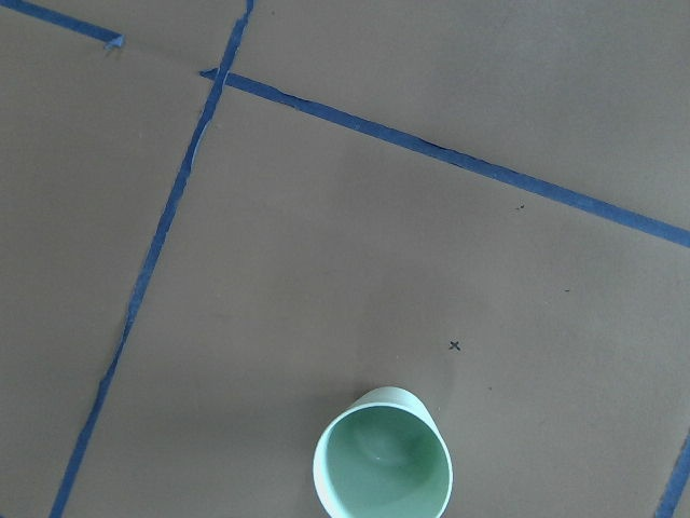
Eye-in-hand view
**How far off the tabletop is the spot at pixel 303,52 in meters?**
0.000 metres

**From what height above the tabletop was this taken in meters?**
0.358 metres

